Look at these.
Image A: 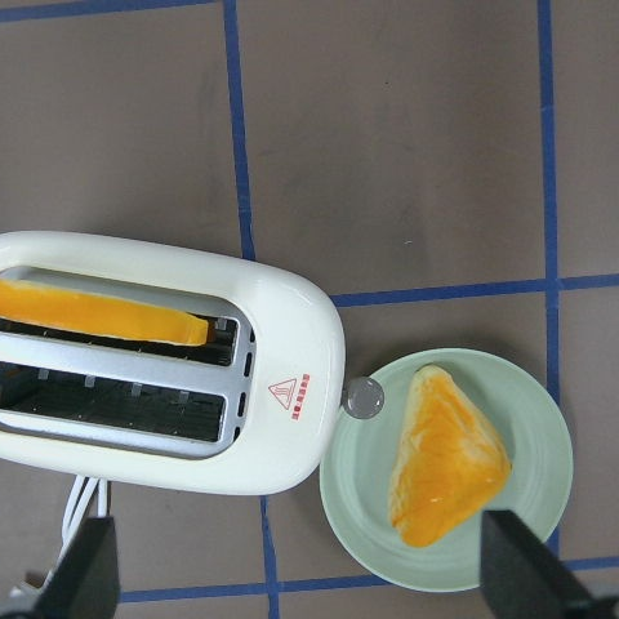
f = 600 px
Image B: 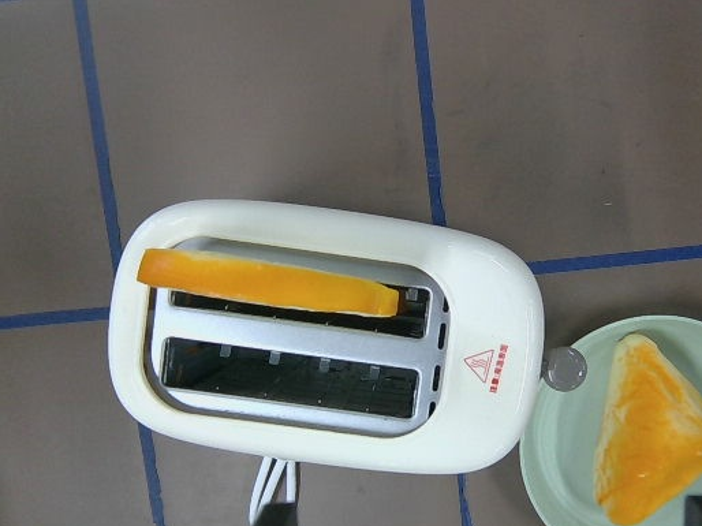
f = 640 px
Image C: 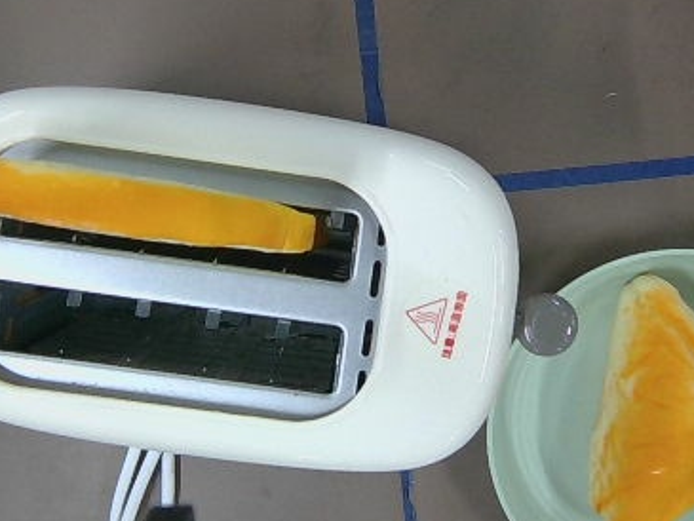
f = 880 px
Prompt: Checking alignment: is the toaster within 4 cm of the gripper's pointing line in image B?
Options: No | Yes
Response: Yes

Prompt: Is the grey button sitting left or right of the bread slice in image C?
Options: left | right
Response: right

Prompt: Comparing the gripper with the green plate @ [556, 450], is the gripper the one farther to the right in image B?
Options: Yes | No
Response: No

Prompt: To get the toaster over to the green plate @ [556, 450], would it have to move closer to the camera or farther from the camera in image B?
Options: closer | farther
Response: farther

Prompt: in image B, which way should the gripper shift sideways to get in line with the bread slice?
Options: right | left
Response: right

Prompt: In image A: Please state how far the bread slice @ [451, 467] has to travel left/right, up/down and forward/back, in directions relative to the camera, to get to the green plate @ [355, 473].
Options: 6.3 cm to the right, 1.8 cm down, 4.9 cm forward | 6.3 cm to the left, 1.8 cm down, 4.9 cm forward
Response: 6.3 cm to the left, 1.8 cm down, 4.9 cm forward

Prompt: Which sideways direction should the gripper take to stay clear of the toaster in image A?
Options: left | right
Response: right

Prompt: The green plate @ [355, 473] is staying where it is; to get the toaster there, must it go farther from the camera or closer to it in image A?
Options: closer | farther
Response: farther

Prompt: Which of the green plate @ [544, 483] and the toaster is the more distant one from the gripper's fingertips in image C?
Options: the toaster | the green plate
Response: the green plate

